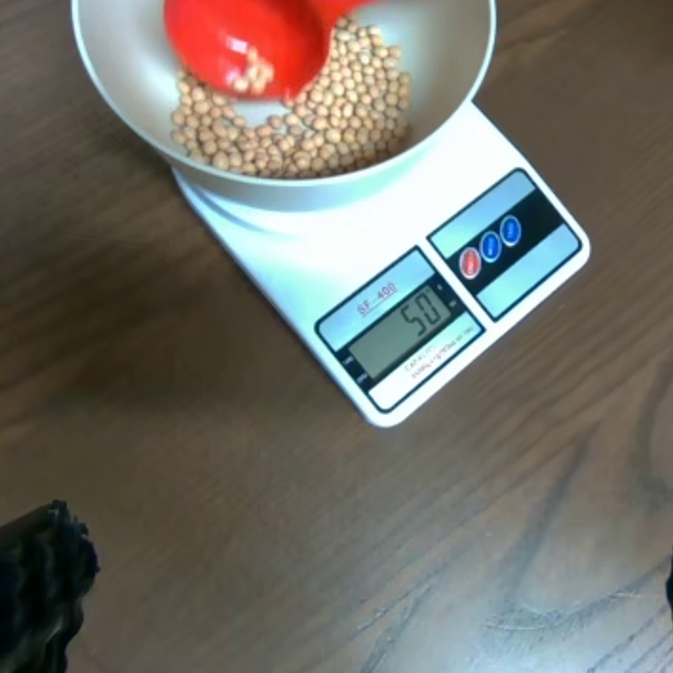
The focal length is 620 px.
**Question:** distance from fingertips to the scale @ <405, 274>?
**Answer:** ~219 mm

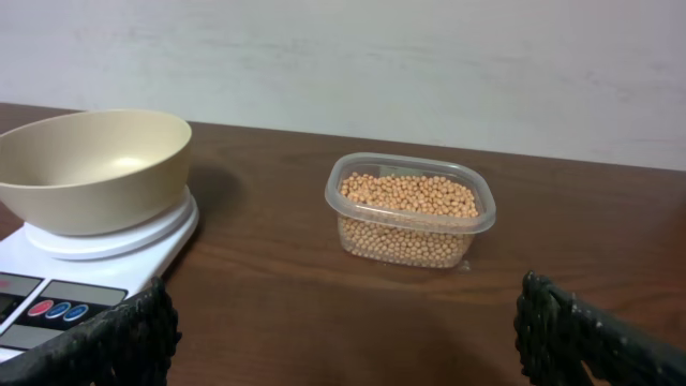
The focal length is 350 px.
**Question:** distance from fingertips to the small white scale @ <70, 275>?
**Answer:** ~303 mm

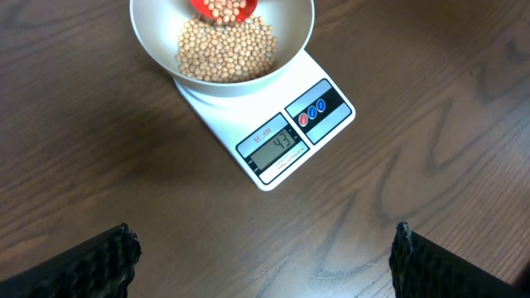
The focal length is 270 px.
**Question:** distance from fingertips to the bowl @ <159, 16>?
**Answer:** ~265 mm

